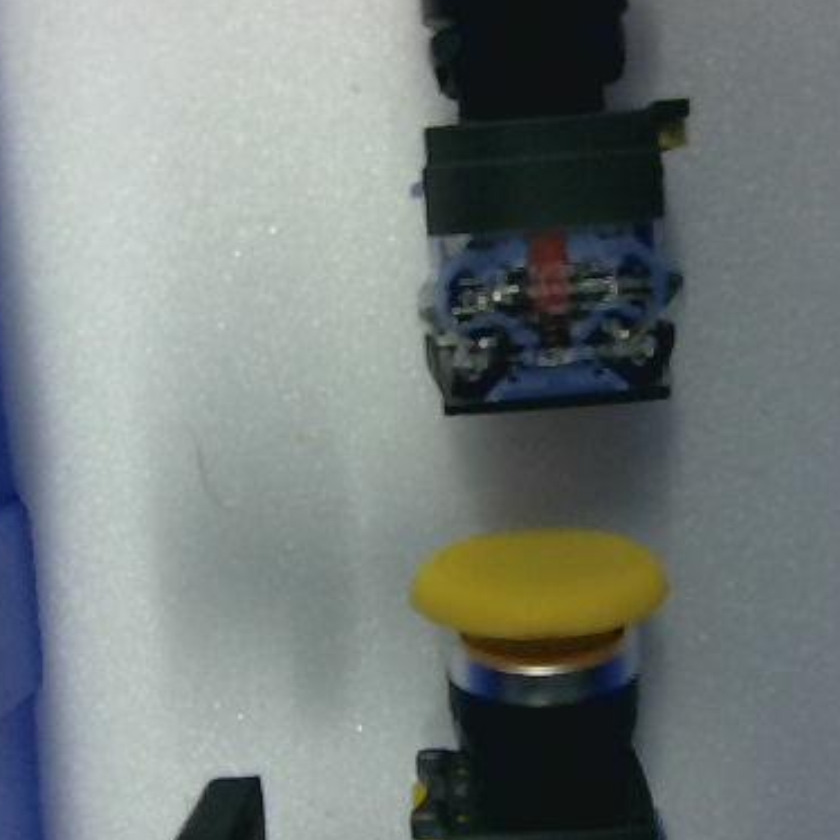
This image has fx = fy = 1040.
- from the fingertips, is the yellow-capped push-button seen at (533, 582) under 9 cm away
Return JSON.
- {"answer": true}
